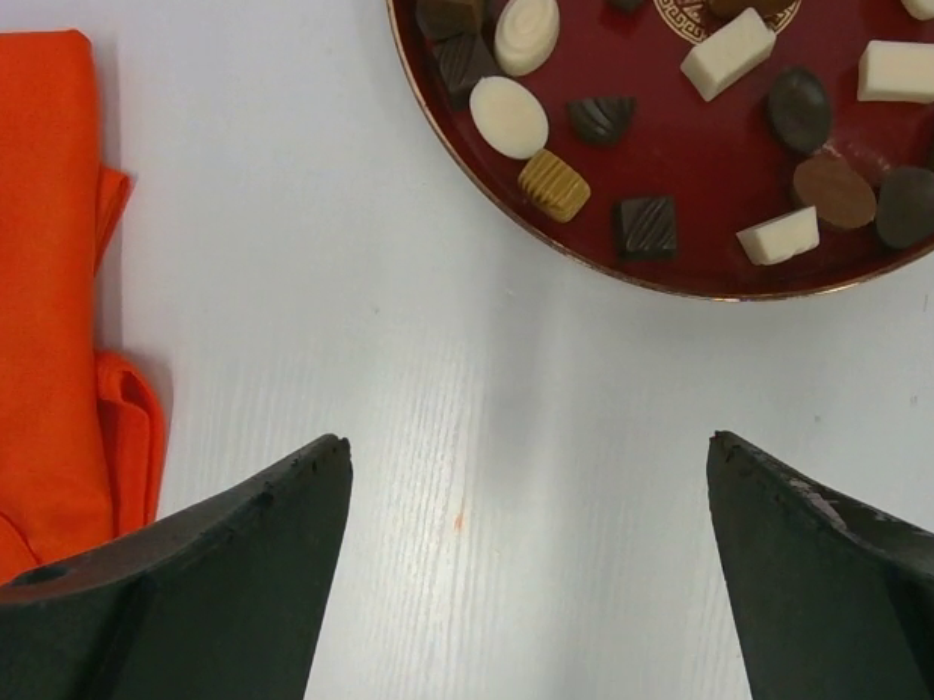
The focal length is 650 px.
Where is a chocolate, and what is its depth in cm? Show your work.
Pixel: (918, 202)
Opposite edges: (915, 168), (915, 243)
Size in the image = 243 − 168 = 75 px
Actual size ≈ 3.2 cm
Distance from the camera = focal length × actual size / size in the image = 650 × 3.2 / 75 = 27.7 cm
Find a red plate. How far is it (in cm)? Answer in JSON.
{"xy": [700, 151], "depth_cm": 29.0}
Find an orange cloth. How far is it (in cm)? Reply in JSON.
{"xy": [24, 423], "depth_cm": 28.1}
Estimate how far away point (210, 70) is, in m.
0.302
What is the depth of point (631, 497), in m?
0.290
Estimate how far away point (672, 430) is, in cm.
29.0
